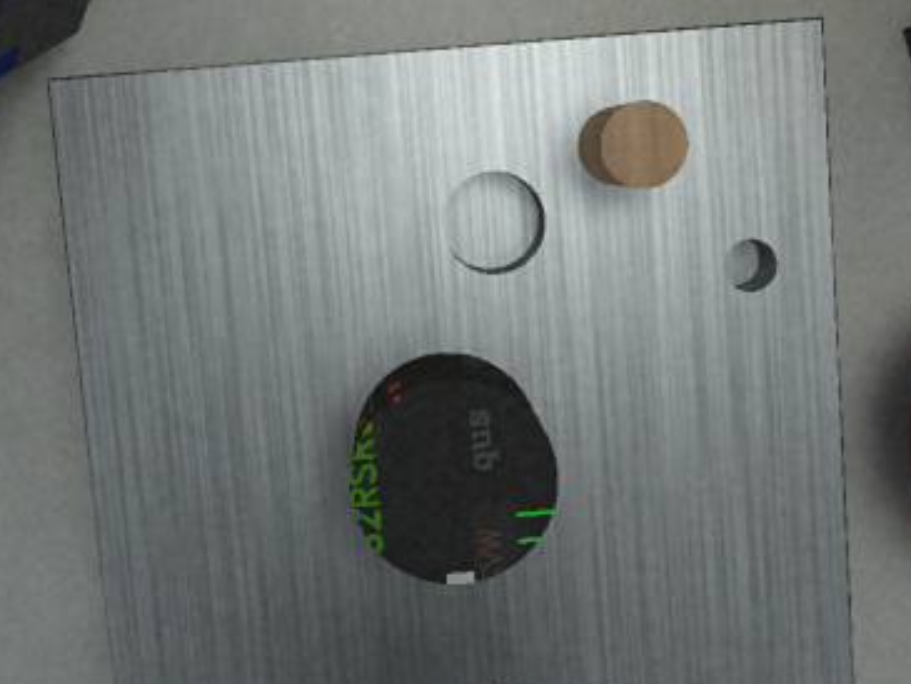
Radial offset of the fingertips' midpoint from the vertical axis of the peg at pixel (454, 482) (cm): 2cm
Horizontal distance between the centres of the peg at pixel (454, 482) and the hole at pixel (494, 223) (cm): 4cm
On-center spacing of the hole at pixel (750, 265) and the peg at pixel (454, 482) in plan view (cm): 6cm
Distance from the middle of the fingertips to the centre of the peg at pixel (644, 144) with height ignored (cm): 7cm
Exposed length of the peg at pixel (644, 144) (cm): 2cm
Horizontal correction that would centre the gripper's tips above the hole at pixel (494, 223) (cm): 5cm
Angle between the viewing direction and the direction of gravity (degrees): 9 degrees
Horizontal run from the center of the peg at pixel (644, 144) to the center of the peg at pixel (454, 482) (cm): 6cm
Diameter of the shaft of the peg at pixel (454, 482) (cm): 3cm
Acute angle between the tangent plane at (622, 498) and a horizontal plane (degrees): 0 degrees
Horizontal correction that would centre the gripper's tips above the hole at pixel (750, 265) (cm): 6cm
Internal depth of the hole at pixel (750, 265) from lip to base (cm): 1cm
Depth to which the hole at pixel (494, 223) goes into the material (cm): 1cm
